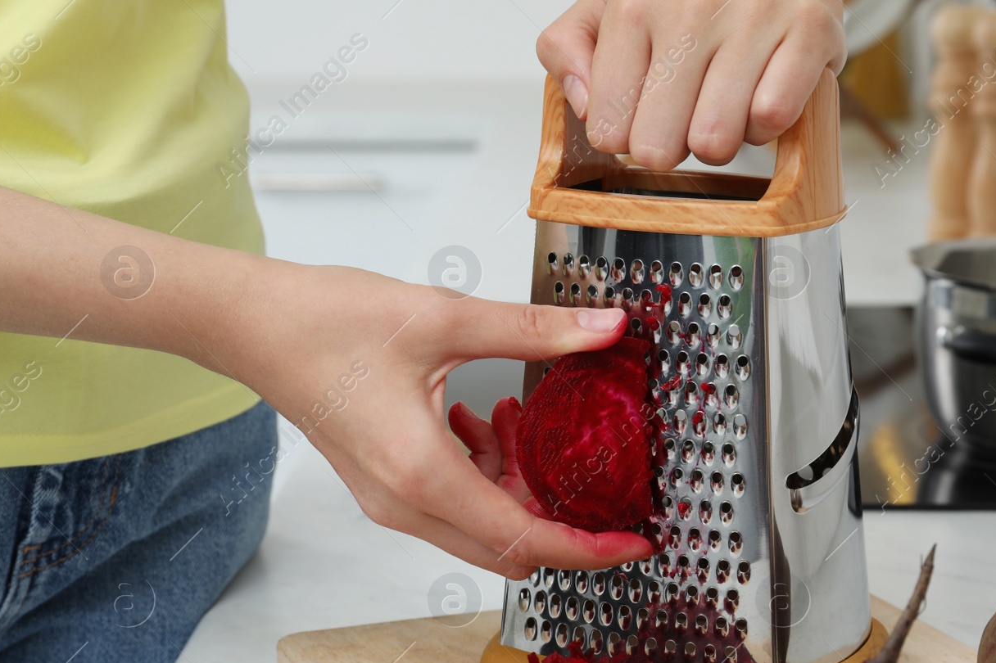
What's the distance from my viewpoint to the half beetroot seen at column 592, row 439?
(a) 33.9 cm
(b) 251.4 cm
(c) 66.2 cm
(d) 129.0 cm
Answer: c
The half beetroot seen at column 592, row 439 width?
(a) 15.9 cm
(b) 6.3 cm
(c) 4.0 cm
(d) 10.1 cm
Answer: b
